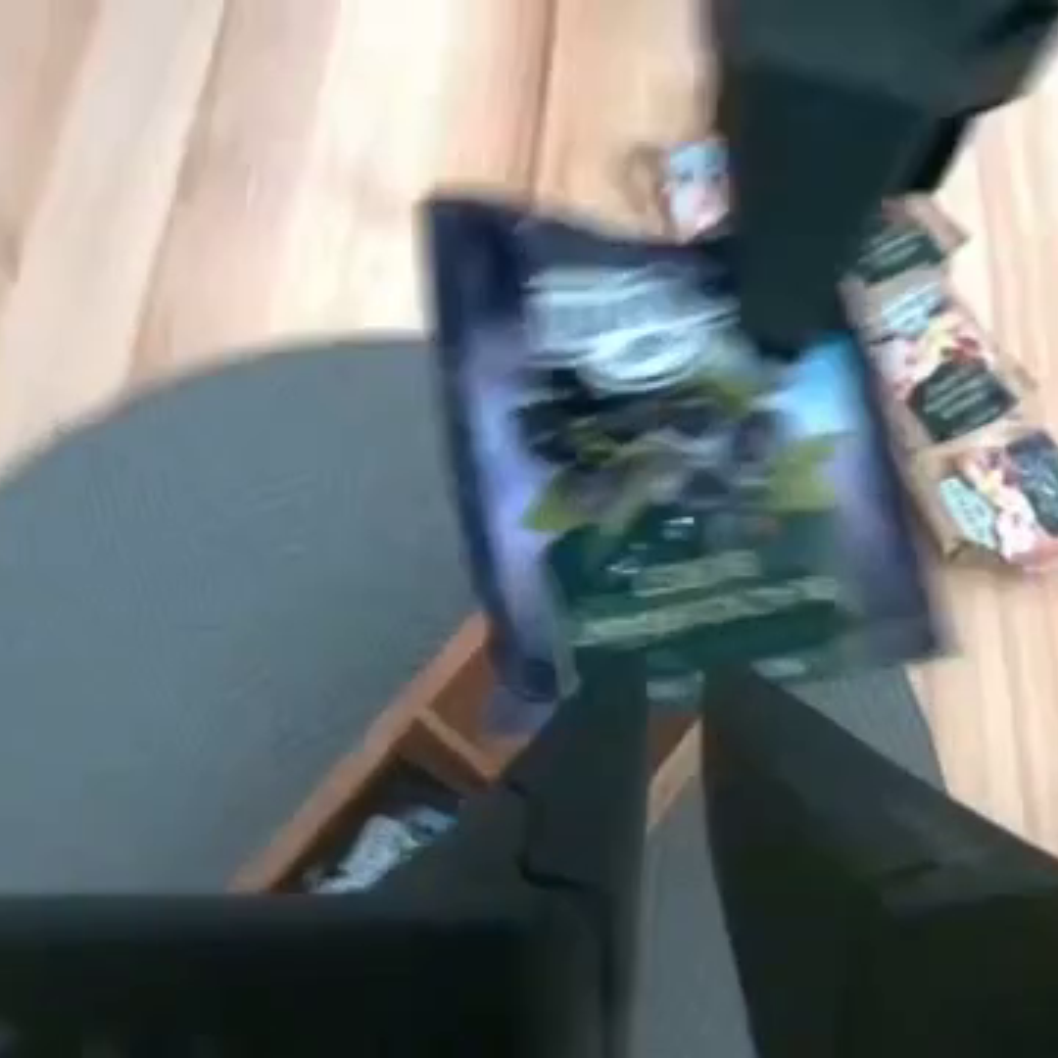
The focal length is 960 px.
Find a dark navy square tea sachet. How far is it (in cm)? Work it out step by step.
Pixel: (680, 501)
Edges: (454, 468), (874, 397)
Span in the image = √((874 − 454)² + (468 − 397)²) = 426 px
Actual span ≈ 6.0 cm
Distance = focal length × actual span ÷ span in the image = 960 × 6.0 ÷ 426 = 13.5 cm
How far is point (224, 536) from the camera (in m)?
0.320
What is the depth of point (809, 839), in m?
0.072
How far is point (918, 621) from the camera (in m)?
0.132
